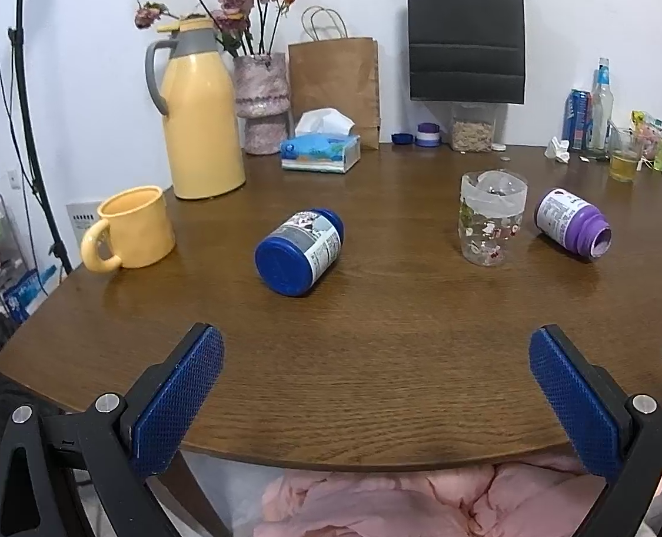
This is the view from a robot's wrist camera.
Question: What depth would a depth sensor at the camera report for pixel <509, 249>? [inches]
Answer: 15.7

Question: The round brown wooden table at <408, 365> closer than 5.9 inches to the lens? (Y/N)
Answer: N

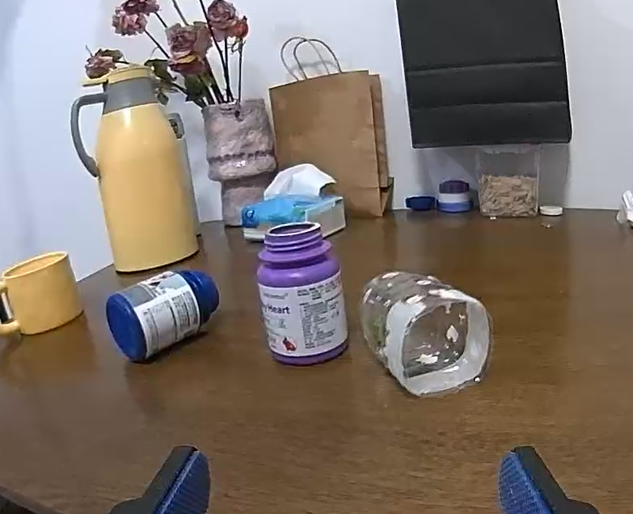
Question: What depth would a depth sensor at the camera report for pixel <212, 226>? [inches]
Answer: 39.9

Question: Pixel <37, 483> closer than 20 inches to the lens? (Y/N)
Answer: Y

